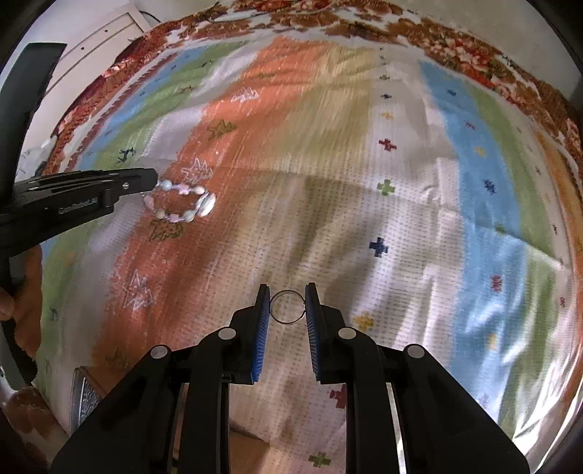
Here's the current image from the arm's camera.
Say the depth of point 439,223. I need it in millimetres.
170 millimetres.
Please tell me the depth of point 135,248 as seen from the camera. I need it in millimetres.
Roughly 185 millimetres from the viewpoint.
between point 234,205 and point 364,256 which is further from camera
Farther: point 234,205
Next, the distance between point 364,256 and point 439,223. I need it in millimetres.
It comes to 82 millimetres.
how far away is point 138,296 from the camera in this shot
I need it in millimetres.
Approximately 166 millimetres.
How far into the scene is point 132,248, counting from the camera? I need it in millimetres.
About 185 millimetres from the camera.
